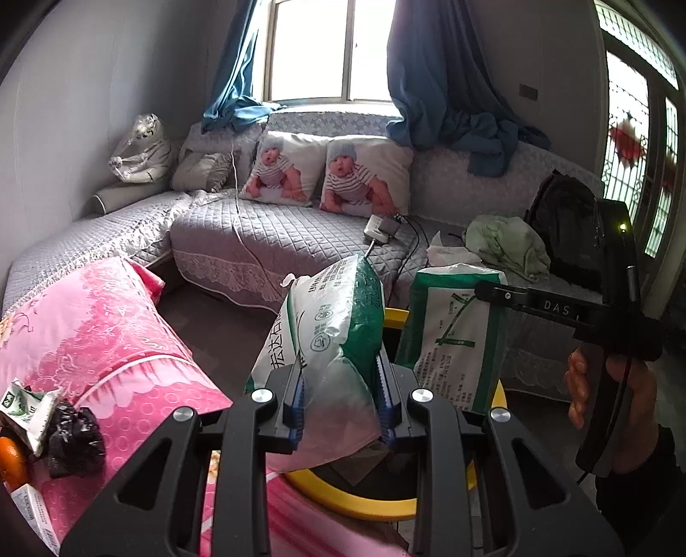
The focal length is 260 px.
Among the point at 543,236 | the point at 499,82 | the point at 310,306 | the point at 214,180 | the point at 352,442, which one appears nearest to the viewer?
the point at 352,442

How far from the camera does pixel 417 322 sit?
24.3cm

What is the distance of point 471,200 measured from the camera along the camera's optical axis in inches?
40.50

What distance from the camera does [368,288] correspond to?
0.484ft

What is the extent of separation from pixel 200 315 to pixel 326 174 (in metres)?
0.861

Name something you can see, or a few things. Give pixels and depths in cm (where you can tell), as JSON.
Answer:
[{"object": "crumpled carton", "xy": [26, 411]}, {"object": "small box", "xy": [34, 514]}, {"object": "pink-covered table", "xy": [106, 334]}, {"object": "black plastic wad", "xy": [73, 441]}, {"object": "yellow bin", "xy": [343, 497], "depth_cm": 15.9}]

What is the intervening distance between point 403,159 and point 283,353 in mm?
1088

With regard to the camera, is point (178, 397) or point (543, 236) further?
point (543, 236)

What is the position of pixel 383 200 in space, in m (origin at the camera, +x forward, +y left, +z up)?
(1.025, -0.161, 0.314)

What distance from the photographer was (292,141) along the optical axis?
1.153m

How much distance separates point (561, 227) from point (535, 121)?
0.711 meters

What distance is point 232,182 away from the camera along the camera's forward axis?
4.596 ft

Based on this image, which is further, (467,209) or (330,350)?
(467,209)

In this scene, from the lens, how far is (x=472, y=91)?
974 mm

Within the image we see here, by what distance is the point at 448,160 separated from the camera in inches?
40.54

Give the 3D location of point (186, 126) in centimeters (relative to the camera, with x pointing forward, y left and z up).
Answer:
(164.2, 130.8, 126.9)

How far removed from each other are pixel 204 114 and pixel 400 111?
4.100 feet

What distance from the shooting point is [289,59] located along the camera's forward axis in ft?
4.895
